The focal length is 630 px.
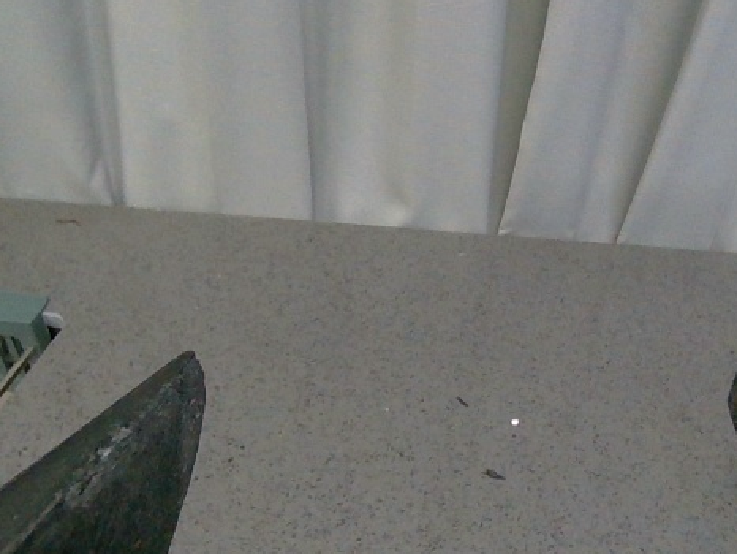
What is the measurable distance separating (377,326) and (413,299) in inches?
2.01

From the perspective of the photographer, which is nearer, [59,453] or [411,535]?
[59,453]

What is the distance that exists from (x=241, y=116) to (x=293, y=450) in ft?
1.096

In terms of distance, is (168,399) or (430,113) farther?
(430,113)

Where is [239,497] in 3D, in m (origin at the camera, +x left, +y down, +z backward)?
(0.080, 0.138, -0.402)

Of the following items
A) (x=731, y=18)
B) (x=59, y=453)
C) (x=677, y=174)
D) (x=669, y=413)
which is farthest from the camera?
(x=677, y=174)

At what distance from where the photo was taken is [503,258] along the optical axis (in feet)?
2.055

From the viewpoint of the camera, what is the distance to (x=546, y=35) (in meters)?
0.530

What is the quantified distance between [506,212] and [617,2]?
22.0 centimetres

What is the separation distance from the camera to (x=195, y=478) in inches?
16.26

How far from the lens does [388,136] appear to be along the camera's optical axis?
2.011 feet

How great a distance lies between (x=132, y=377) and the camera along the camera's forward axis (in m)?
0.488

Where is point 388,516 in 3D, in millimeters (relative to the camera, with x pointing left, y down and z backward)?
(-13, 147, -391)

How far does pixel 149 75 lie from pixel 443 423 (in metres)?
0.419

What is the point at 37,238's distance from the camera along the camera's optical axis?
2.121ft

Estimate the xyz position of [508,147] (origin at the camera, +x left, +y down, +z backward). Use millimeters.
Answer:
(-139, -128, -614)

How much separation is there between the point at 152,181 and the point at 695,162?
0.543 m

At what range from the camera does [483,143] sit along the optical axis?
601mm

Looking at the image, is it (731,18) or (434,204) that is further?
(434,204)

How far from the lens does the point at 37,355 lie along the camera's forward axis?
0.506 m

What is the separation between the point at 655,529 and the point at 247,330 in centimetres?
33.4

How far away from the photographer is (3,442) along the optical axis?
440 mm

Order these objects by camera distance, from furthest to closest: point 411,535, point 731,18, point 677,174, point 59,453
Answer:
1. point 677,174
2. point 731,18
3. point 411,535
4. point 59,453
